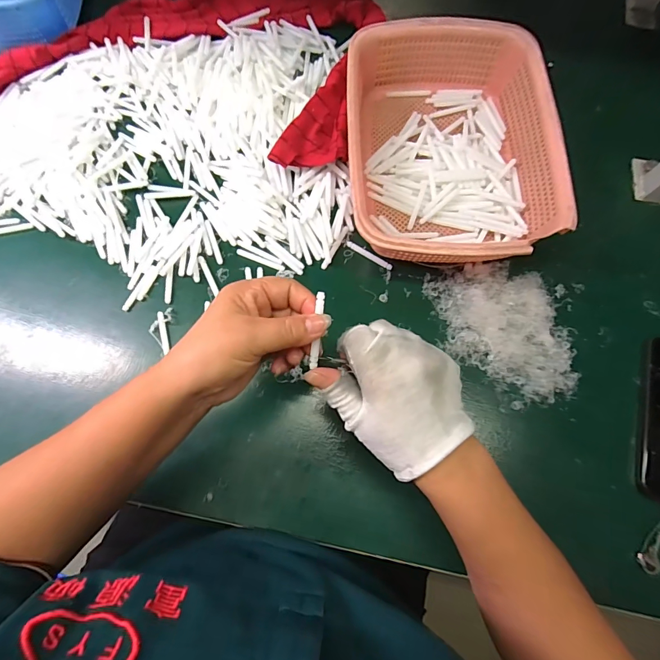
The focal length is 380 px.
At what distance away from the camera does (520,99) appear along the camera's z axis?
1.461 feet

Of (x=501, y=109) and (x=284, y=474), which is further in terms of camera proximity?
(x=501, y=109)

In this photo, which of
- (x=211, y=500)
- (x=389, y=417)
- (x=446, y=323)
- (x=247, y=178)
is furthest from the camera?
(x=247, y=178)

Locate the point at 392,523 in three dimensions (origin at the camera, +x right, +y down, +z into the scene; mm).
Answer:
(57, 177, 348)

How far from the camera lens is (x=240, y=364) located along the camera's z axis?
269 millimetres

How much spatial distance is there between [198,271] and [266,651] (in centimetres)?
35.2

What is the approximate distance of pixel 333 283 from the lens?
431 millimetres

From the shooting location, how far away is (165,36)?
519 millimetres

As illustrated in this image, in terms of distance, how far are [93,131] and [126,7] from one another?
0.671 ft

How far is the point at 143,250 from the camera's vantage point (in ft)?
1.434

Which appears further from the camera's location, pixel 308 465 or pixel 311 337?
pixel 308 465

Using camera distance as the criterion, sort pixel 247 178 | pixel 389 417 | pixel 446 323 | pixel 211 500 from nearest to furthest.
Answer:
1. pixel 389 417
2. pixel 211 500
3. pixel 446 323
4. pixel 247 178

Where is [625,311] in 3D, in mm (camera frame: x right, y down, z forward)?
(322, -20, 415)

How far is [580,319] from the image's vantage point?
0.418m

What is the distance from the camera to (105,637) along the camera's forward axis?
0.175 metres

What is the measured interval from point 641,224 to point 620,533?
1.131ft

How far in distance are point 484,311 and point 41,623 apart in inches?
15.58

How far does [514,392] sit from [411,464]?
6.98 inches

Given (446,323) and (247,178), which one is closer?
(446,323)

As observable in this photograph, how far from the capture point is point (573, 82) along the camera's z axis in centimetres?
52.1

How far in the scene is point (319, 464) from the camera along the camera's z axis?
374 millimetres

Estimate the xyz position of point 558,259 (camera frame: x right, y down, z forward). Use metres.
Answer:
(0.262, -0.081, 0.437)

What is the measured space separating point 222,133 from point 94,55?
8.52 inches
